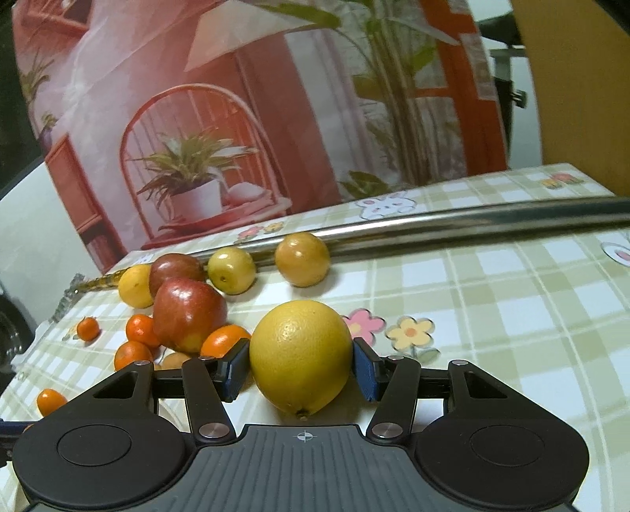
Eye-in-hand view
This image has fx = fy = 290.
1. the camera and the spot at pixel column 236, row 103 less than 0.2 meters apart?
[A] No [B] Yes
A
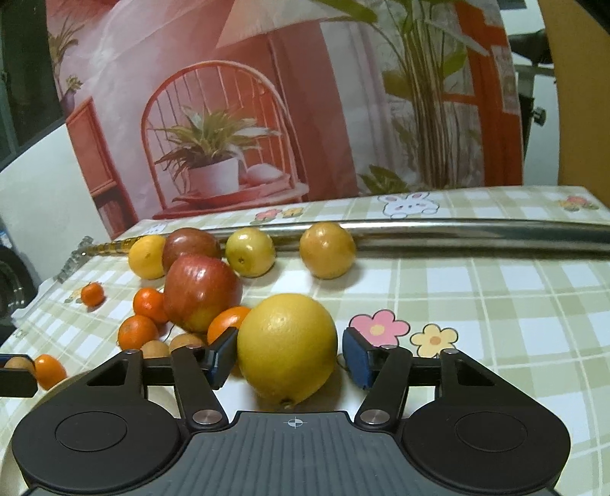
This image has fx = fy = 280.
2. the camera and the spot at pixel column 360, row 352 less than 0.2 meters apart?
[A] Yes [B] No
A
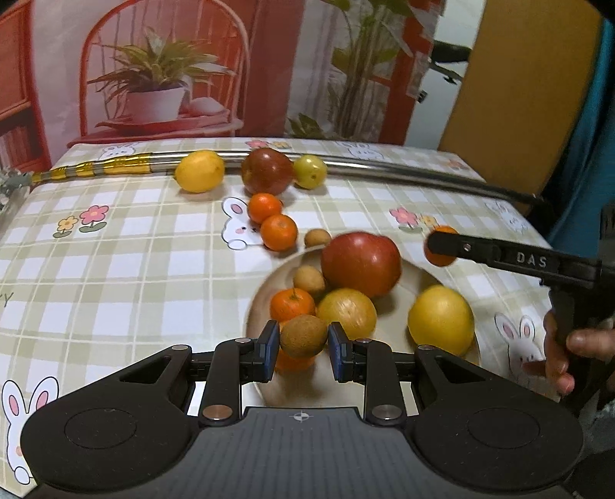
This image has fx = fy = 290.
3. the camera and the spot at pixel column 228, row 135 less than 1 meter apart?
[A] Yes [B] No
A
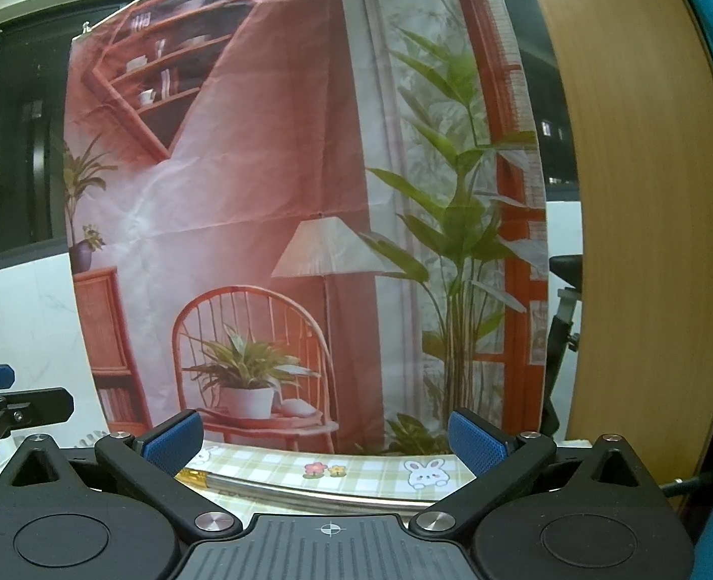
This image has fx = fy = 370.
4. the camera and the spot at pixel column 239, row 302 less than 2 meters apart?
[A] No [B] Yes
B
